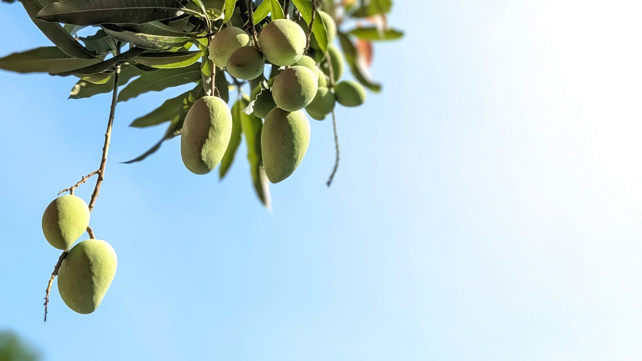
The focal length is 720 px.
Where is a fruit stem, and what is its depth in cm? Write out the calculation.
Position in the image: (335, 148)
Opposite edges: (329, 187), (334, 110)
Span in pixels = √((334 − 329)² + (187 − 110)²) = 77 px
Real span ≈ 10.2 cm
Distance from the camera = focal length × real span ÷ span in pixels = 720 × 10.2 ÷ 77 = 95.4 cm
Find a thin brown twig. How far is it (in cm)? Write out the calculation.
Position in the image: (98, 182)
Opposite edges: (46, 319), (119, 47)
Span in pixels = √((119 − 46)² + (319 − 47)²) = 282 px
Real span ≈ 31.1 cm
Distance from the camera = focal length × real span ÷ span in pixels = 720 × 31.1 ÷ 282 = 79.4 cm
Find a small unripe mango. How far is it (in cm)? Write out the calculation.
Position in the image: (205, 134)
Opposite edges: (196, 173), (215, 96)
Span in pixels = √((215 − 196)² + (173 − 96)²) = 79 px
Real span ≈ 8.5 cm
Distance from the camera = focal length × real span ÷ span in pixels = 720 × 8.5 ÷ 79 = 77.5 cm
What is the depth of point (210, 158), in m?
0.768
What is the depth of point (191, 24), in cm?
87.7
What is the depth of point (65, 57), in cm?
79.2
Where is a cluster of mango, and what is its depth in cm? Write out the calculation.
Position in the image: (271, 99)
Opposite edges: (184, 162), (336, 34)
Span in pixels = √((336 − 184)² + (162 − 34)²) = 199 px
Real span ≈ 21.5 cm
Distance from the camera = focal length × real span ÷ span in pixels = 720 × 21.5 ÷ 199 = 77.8 cm
